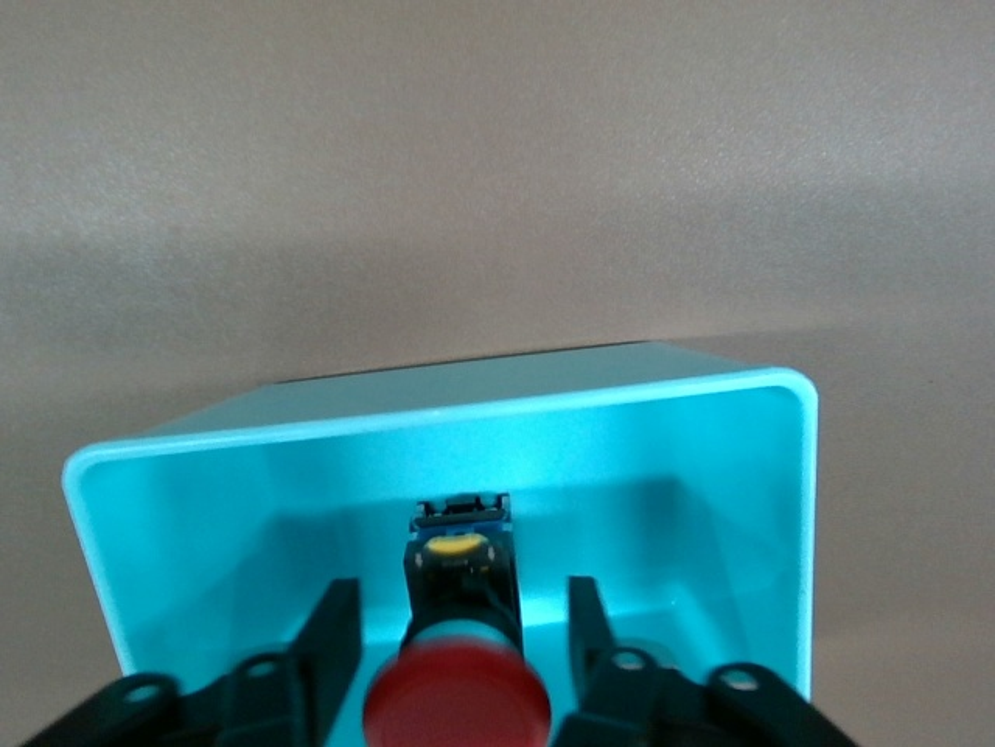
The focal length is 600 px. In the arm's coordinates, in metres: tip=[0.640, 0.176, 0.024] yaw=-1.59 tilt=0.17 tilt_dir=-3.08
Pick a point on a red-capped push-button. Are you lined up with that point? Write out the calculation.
Red-capped push-button: at (457, 685)
Where the gripper would land: (468, 550)
Offset right in the image ≈ 0.002 m
Offset up in the image ≈ 0.018 m, after correcting for the viewing angle (in raw pixels, the point is below the landing spot)
Image right, in the arm's axes = (cos(yaw), sin(yaw)) = (cos(-1.59), sin(-1.59)) = (-0.019, -1.000)
Image up, in the arm's axes = (-sin(yaw), cos(yaw)) = (1.000, -0.019)
Move = offset right × image right + offset up × image up = 0.002 × (-0.019, -1.000) + 0.018 × (1.000, -0.019) = (0.018, -0.002) m
Goal = tip + move = (0.640, 0.176) + (0.018, -0.002) = (0.658, 0.174) m
Length of the move = √(0.018² + (-0.002)²) = 0.018 m
Lined up (within 0.02 m)? 0.018 < 0.02, so yes
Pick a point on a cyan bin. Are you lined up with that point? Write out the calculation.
Cyan bin: at (747, 484)
Where the gripper would land: (468, 550)
Offset right in the image ≈ 0.068 m
Offset up in the image ≈ 0.041 m
Image right, in the arm's axes = (cos(yaw), sin(yaw)) = (cos(-1.59), sin(-1.59)) = (-0.019, -1.000)
Image up, in the arm's axes = (-sin(yaw), cos(yaw)) = (1.000, -0.019)
Move = offset right × image right + offset up × image up = 0.068 × (-0.019, -1.000) + 0.041 × (1.000, -0.019) = (0.040, -0.069) m
Goal = tip + move = (0.640, 0.176) + (0.040, -0.069) = (0.680, 0.107) m
Length of the move = √(0.040² + (-0.069)²) = 0.080 m
Lined up (within 0.02 m)? 0.080 ≥ 0.02, so no
